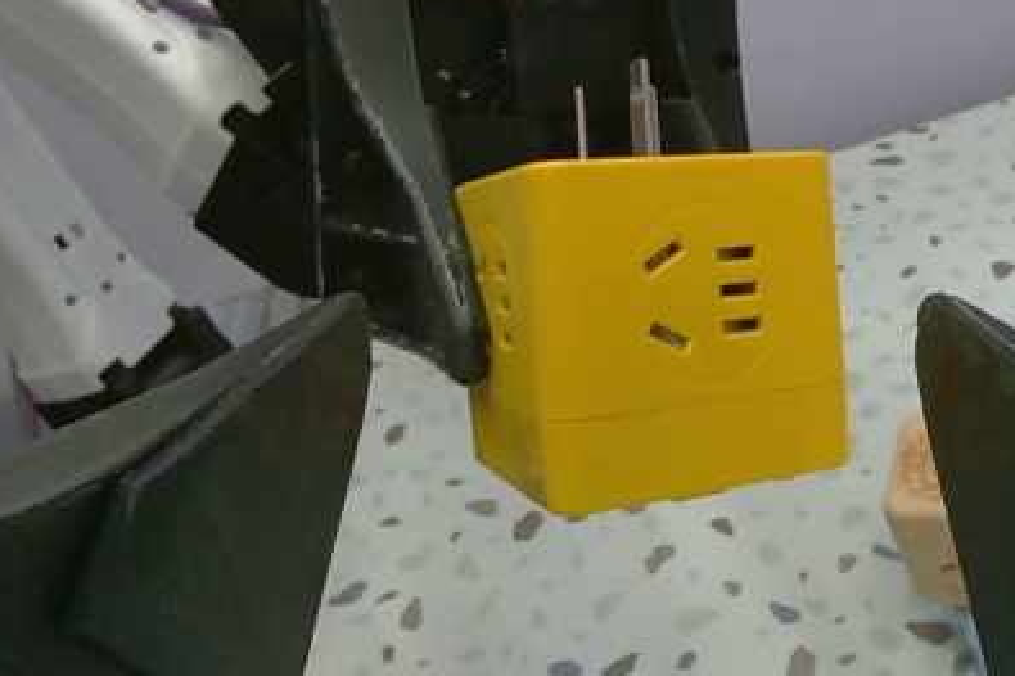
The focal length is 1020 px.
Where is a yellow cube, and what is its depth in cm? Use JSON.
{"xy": [661, 291], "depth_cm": 17.0}
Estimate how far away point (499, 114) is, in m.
0.272
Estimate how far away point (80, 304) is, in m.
0.462
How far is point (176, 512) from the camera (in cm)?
9.0
